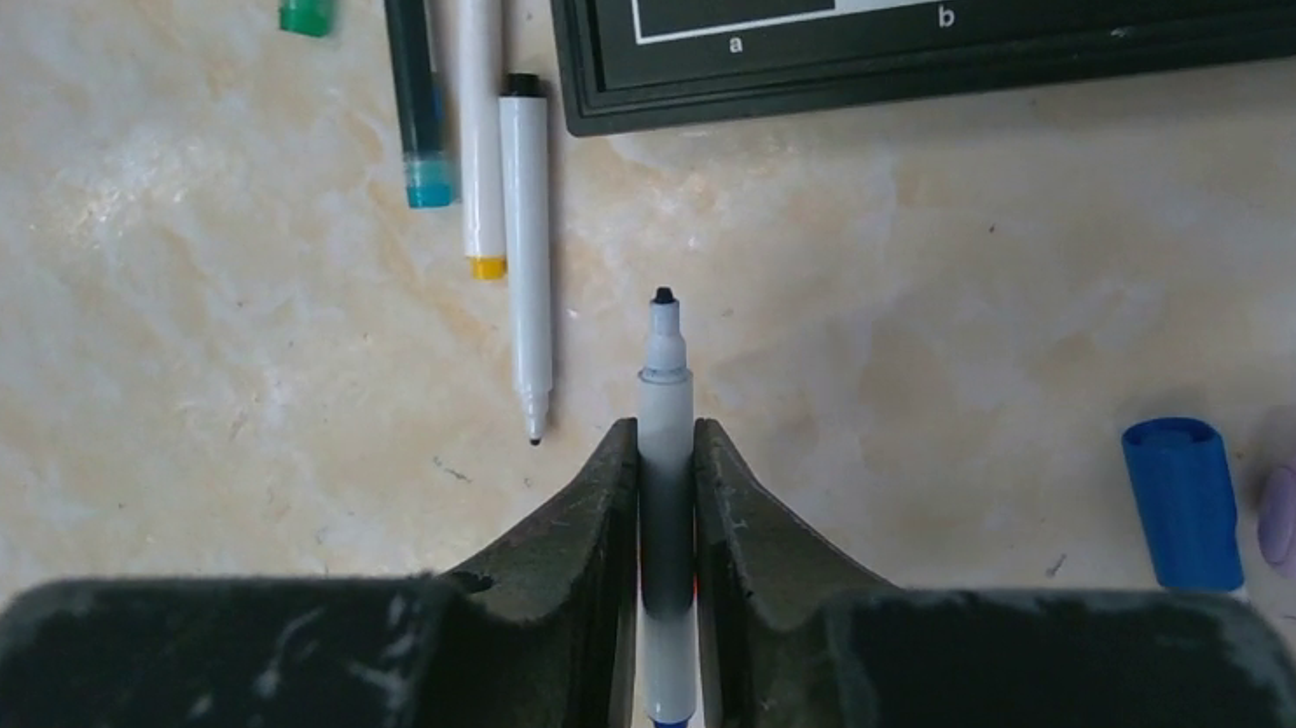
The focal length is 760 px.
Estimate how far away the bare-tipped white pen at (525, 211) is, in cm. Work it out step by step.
True size ≈ 8.3 cm
Opposite edges: (522, 73), (530, 438)
Size in the image = √((530 - 522)² + (438 - 73)²) = 365 px
Depth = focal length × true size / size in the image = 760 × 8.3 / 365 = 17.3 cm
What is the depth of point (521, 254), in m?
0.168
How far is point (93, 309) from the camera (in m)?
0.219
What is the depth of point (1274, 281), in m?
0.138
